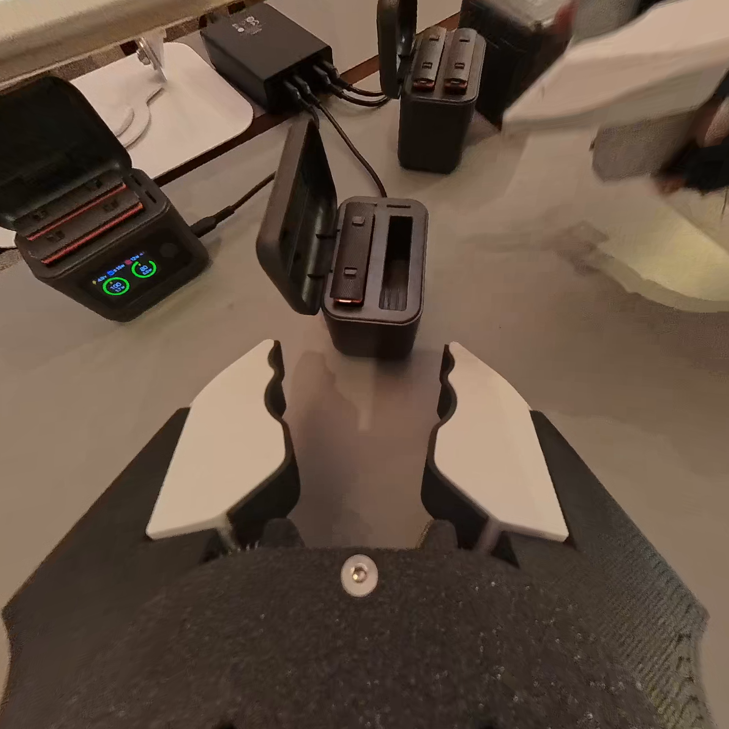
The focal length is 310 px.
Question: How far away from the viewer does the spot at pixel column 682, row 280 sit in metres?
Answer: 0.194

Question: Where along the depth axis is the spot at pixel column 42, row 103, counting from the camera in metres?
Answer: 0.145

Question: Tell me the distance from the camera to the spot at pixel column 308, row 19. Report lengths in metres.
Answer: 0.313

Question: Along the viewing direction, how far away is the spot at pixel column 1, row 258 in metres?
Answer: 0.221

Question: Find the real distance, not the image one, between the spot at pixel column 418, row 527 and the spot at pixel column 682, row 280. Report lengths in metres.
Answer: 0.225

